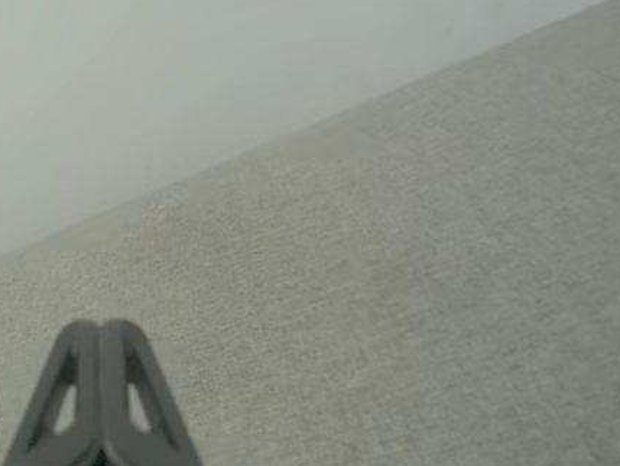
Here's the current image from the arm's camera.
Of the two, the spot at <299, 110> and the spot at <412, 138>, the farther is the spot at <299, 110>.
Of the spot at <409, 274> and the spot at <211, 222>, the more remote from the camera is the spot at <211, 222>.
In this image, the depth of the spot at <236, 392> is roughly 289 mm.
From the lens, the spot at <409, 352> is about 283 mm away.
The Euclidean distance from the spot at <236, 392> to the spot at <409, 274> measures 88 mm.
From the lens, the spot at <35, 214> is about 684 mm away.
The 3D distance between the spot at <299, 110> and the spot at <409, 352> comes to 428 mm.
